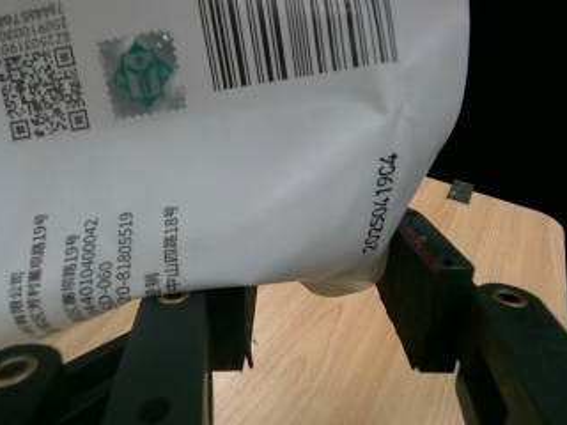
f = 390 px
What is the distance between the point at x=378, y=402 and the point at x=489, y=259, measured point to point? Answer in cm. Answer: 17.0 cm
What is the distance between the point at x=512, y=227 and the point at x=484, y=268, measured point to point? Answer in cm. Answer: 8.1 cm
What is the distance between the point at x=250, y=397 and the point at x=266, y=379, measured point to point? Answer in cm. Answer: 1.3 cm
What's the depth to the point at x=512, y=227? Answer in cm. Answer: 34.8 cm
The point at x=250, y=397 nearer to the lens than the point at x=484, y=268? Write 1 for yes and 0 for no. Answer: 1
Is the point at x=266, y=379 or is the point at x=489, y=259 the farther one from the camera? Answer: the point at x=489, y=259
